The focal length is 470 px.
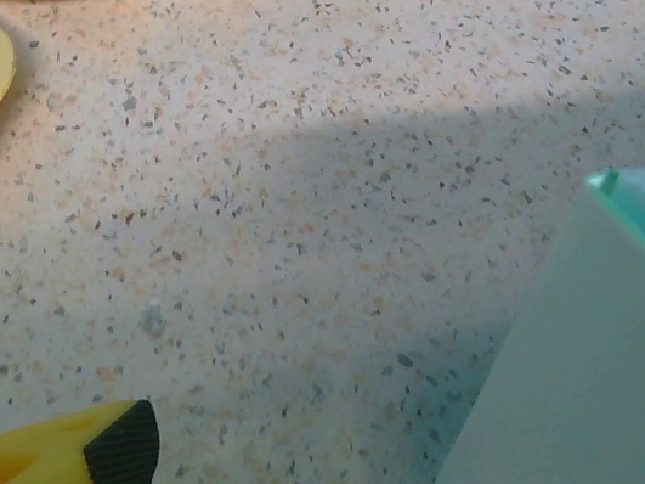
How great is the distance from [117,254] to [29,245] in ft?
0.082

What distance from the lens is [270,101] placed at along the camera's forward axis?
15.9 centimetres

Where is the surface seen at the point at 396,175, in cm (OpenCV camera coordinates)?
(2.4, -2.1, 15.4)

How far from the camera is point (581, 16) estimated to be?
0.183 m

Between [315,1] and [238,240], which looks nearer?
[238,240]

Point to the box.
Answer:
(584, 388)

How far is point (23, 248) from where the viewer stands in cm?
13.7

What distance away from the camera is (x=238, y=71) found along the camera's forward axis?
0.161 m

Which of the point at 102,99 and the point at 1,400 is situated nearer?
the point at 1,400

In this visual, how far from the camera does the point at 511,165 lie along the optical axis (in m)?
0.159

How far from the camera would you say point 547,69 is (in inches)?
6.82

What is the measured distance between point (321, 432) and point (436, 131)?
0.103m

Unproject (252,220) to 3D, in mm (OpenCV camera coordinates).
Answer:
(-21, -6, 145)

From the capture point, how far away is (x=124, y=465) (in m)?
0.082

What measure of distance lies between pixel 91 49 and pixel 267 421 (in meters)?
0.133

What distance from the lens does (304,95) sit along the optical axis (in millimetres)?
161

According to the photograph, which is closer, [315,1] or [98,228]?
[98,228]

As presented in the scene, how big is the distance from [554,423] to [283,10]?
0.521 feet
